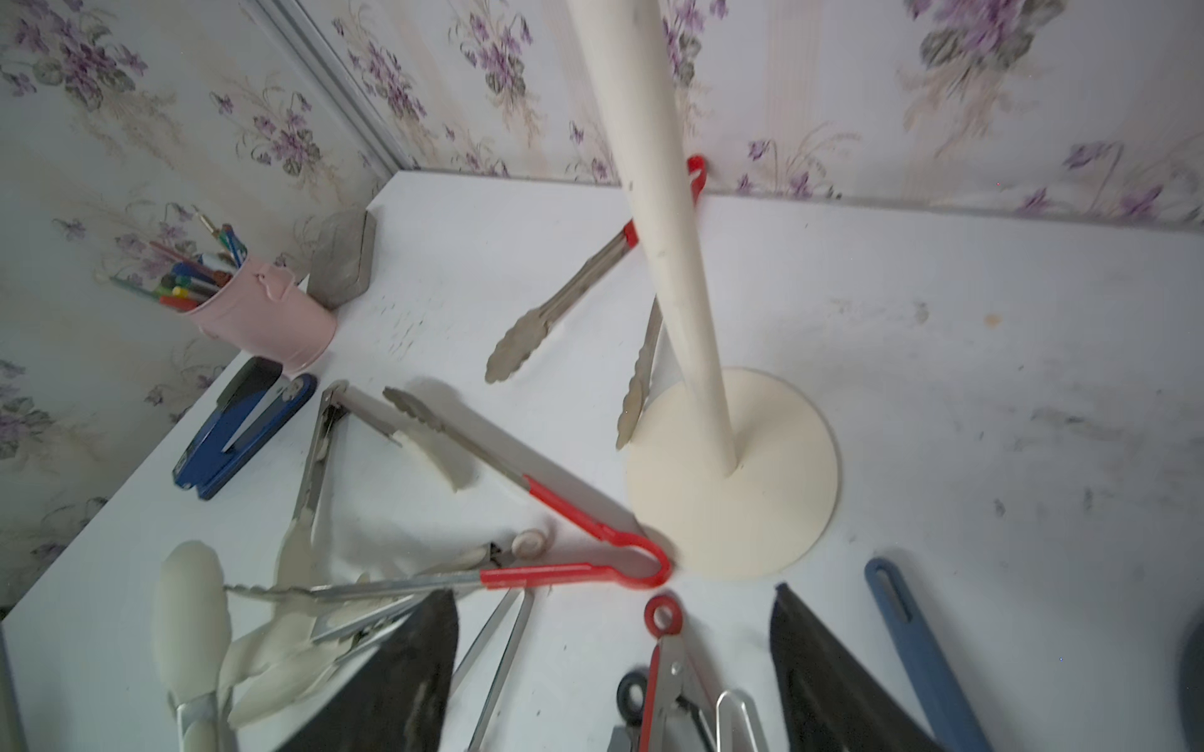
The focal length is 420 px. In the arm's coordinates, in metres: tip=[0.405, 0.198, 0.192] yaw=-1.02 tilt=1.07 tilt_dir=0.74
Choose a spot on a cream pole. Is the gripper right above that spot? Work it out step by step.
Cream pole: at (621, 35)
Going straight down, the gripper lands at: (713, 648)
Gap right in the image ~ 0.025 m, after correcting for the viewing angle (in raw pixels, the point is left of the landing spot)
Gap up in the image ~ 0.092 m
Image right, in the arm's axes = (cos(yaw), sin(yaw)) = (cos(-1.02), sin(-1.02)) = (0.523, -0.852)
Image up, in the arm's axes = (-sin(yaw), cos(yaw)) = (0.852, 0.523)
Move = gap right * image right + gap up * image up = 0.025 * (0.523, -0.852) + 0.092 * (0.852, 0.523) = (0.091, 0.027) m
New position = tip + move = (0.405, 0.198) + (0.091, 0.027) = (0.496, 0.225) m
Distance to move = sqrt(0.091**2 + 0.027**2) = 0.095 m
Lined up (within 0.02 m)? 0.095 >= 0.02, so no
